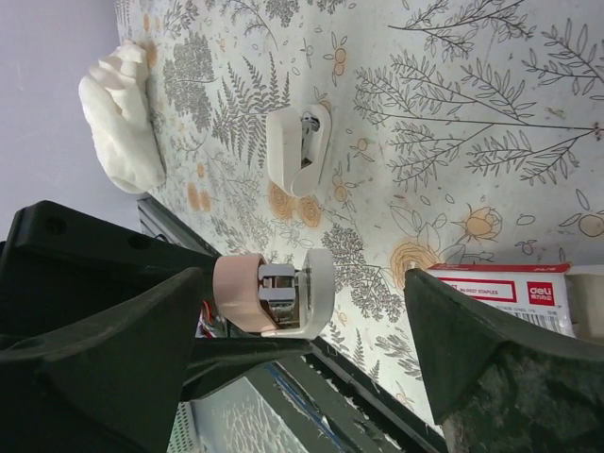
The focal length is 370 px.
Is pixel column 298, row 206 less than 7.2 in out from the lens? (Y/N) N
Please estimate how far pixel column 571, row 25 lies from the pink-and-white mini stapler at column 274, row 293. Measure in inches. 6.0 in
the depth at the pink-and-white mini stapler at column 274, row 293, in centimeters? 12.8 cm
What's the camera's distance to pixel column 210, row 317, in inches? 21.0 in
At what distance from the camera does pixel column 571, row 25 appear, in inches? 5.6 in
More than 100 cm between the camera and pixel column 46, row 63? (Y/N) N
